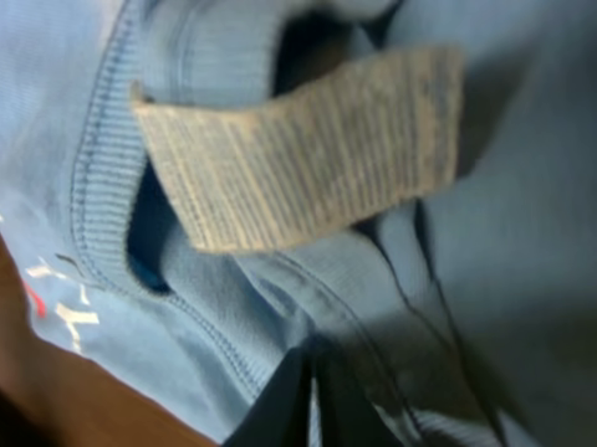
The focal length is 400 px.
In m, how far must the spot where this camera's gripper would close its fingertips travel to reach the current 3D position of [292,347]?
0.007

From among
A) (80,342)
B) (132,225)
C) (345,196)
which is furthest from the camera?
(80,342)

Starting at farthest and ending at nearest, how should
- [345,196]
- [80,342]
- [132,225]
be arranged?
1. [80,342]
2. [132,225]
3. [345,196]

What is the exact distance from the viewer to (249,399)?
11.1 centimetres

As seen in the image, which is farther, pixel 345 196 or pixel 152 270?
pixel 152 270

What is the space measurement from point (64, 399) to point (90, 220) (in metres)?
0.29

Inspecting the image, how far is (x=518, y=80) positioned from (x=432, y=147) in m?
0.02

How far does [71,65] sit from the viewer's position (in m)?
0.09

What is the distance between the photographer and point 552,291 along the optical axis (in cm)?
7.5

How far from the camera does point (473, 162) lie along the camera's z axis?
7.4 centimetres

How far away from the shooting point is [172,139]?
0.06 metres

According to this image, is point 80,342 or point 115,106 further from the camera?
point 80,342

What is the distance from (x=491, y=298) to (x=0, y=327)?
0.42 metres

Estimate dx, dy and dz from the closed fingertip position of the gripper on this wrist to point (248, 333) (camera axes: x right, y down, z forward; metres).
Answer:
(-0.015, -0.008, 0.003)

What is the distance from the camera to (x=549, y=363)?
8.0cm

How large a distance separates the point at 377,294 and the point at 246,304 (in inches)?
1.20

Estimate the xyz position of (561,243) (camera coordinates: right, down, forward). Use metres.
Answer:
(0.048, 0.004, 0.071)

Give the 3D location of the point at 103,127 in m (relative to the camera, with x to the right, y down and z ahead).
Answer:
(-0.039, -0.019, 0.081)

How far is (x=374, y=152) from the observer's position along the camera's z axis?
6.2cm

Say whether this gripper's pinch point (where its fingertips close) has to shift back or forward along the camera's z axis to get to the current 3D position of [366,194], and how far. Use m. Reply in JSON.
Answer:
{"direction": "back", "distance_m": 0.030}

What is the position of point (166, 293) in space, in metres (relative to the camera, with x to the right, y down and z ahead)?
(-0.031, 0.017, 0.096)

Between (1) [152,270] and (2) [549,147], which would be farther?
(1) [152,270]

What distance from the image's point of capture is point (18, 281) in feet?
0.97

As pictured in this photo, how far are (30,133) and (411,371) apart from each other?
0.10 metres

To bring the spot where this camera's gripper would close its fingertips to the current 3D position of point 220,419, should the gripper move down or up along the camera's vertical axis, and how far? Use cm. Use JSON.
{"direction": "down", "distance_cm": 2.3}

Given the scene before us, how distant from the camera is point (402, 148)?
0.06 meters
